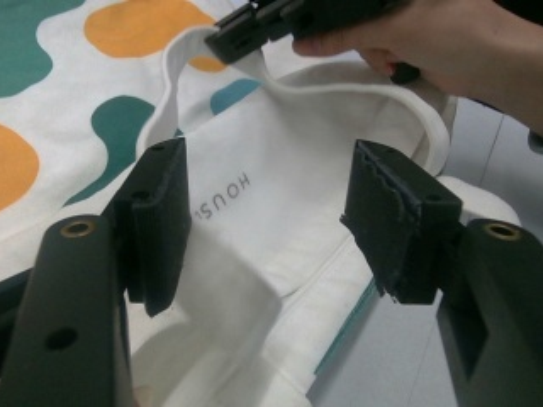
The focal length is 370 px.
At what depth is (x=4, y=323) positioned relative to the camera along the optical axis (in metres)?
0.066

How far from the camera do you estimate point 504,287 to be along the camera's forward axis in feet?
0.215

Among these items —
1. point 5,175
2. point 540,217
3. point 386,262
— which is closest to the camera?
point 386,262

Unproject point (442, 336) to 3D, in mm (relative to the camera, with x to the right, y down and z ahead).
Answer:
(38, 30, 86)

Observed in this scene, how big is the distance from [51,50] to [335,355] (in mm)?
281

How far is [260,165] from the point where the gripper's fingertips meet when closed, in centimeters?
14.6

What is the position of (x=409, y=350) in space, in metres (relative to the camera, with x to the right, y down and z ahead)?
(0.078, 0.083, 0.214)

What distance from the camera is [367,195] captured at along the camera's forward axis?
109 millimetres

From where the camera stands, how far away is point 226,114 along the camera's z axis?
0.809 feet

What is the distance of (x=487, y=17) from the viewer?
0.692 feet

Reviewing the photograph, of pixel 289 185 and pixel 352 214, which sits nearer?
pixel 352 214

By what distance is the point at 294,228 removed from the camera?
0.238 metres

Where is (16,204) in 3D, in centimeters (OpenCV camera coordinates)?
(-14.3, 0.0, 19.5)

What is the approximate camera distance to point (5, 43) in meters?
0.241

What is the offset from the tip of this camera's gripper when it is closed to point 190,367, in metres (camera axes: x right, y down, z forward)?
(-0.030, 0.073, 0.043)

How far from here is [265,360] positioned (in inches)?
6.16

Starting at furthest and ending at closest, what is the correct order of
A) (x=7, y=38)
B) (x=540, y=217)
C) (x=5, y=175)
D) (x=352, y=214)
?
1. (x=540, y=217)
2. (x=7, y=38)
3. (x=5, y=175)
4. (x=352, y=214)

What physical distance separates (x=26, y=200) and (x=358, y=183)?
0.185 metres

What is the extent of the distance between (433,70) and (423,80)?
0.96 inches

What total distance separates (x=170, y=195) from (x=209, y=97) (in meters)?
0.221

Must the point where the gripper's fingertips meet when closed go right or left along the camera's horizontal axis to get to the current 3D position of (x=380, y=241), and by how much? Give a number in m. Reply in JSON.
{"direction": "right", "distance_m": 0.033}

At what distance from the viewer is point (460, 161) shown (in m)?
0.327

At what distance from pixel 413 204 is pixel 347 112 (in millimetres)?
203

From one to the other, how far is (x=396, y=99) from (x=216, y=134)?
0.123m

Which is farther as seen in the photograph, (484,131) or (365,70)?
(484,131)

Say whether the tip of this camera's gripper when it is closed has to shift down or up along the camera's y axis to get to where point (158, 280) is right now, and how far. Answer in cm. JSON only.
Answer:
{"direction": "down", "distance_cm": 2.3}

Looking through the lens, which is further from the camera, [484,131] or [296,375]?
[484,131]
